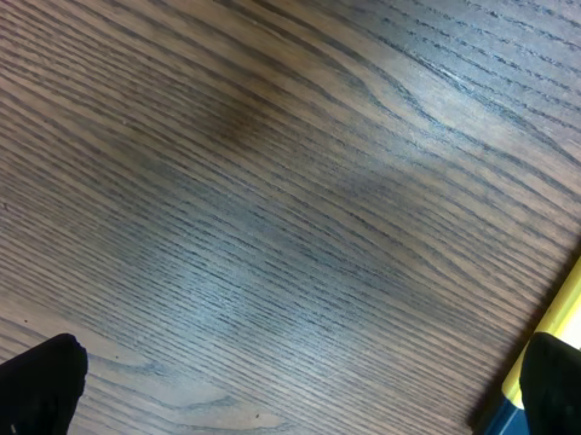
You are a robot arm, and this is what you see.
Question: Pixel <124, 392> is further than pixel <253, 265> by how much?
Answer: Compared with pixel <253, 265>, pixel <124, 392> is farther from the lens by 2.9 centimetres.

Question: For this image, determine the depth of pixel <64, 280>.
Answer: Pixel <64, 280> lies at roughly 17.2 centimetres from the camera.

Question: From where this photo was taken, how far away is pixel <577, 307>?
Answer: In this image, the depth of pixel <577, 307> is roughly 14.9 centimetres.

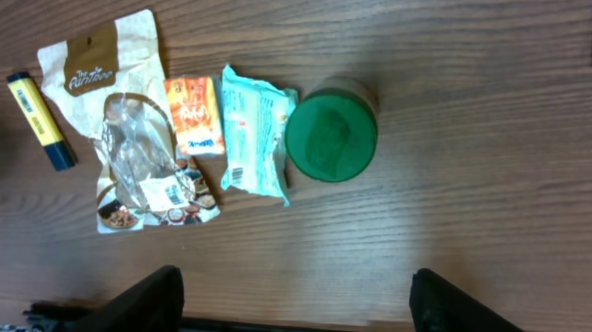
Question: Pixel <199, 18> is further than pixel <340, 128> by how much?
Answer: Compared with pixel <340, 128>, pixel <199, 18> is farther from the lens by 7.7 centimetres.

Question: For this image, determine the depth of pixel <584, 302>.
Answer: Pixel <584, 302> lies at roughly 31.9 centimetres from the camera.

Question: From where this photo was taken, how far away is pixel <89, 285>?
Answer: In this image, the depth of pixel <89, 285> is roughly 50.1 centimetres.

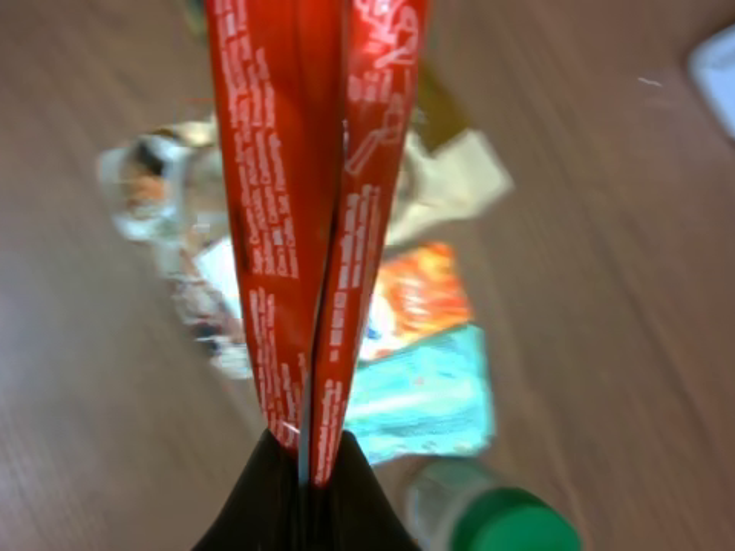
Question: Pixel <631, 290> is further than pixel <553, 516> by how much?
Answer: Compared with pixel <553, 516>, pixel <631, 290> is farther from the lens by 12.1 centimetres.

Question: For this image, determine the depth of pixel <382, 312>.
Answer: Pixel <382, 312> lies at roughly 29.3 centimetres from the camera.

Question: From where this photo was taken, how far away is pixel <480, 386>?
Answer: In this image, the depth of pixel <480, 386> is roughly 31.0 centimetres.

